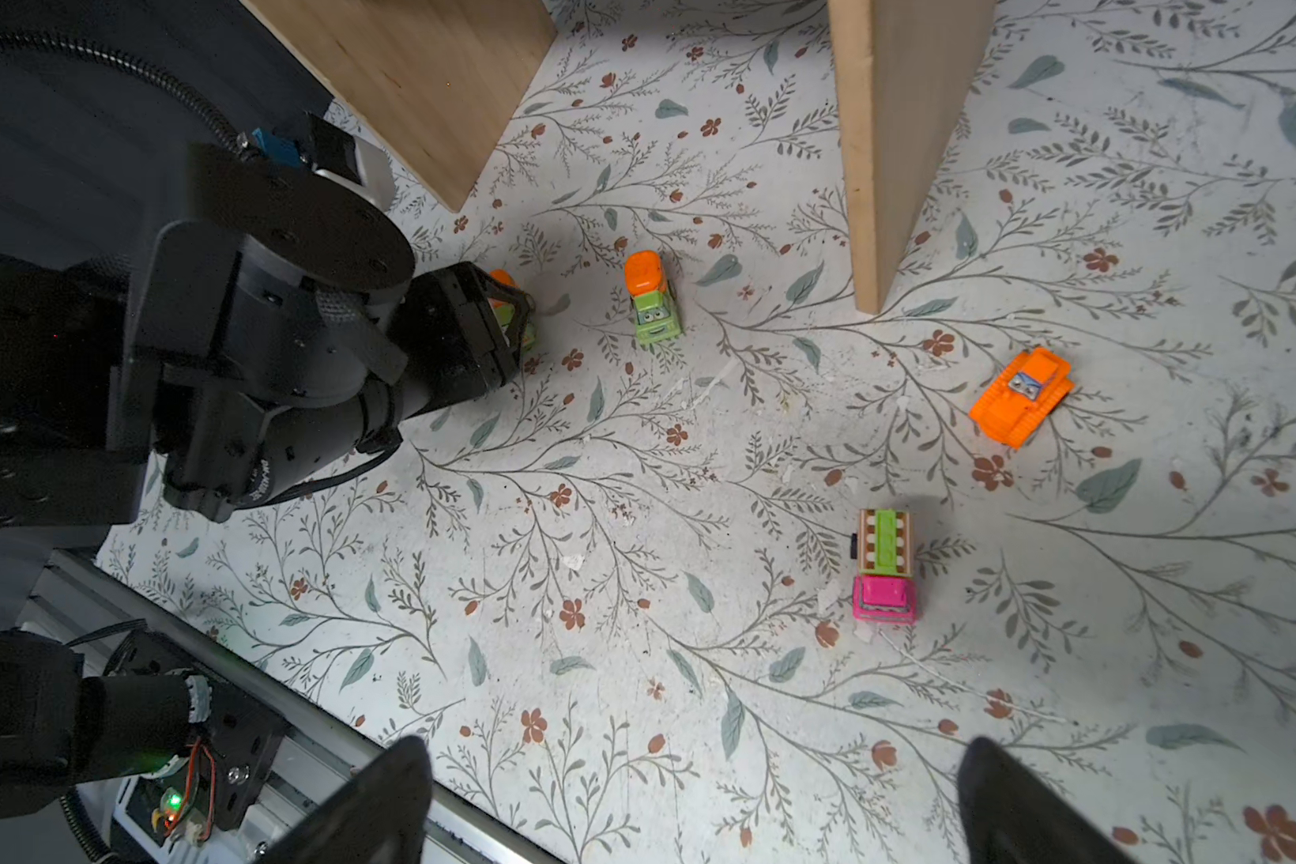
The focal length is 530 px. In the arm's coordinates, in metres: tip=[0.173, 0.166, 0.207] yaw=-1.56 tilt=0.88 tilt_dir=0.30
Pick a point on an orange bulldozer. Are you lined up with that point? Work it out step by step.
Orange bulldozer: at (1022, 396)
Spot straight below the gripper: (821, 708)
Error right in the picture ≈ 0.111 m
Error up in the picture ≈ 0.132 m
Picture right, in the arm's axes = (cos(yaw), sin(yaw)) = (cos(-1.56), sin(-1.56)) = (0.011, -1.000)
Picture up, in the arm's axes = (-sin(yaw), cos(yaw)) = (1.000, 0.011)
Move = error right × picture right + error up × picture up = 0.111 × (0.011, -1.000) + 0.132 × (1.000, 0.011) = (0.133, -0.110) m
New position = tip + move = (0.173, 0.166) + (0.133, -0.110) = (0.306, 0.056) m
Distance to move = √(0.133² + (-0.110)²) = 0.173 m
Lined up (within 0.02 m)? 0.173 ≥ 0.02, so no
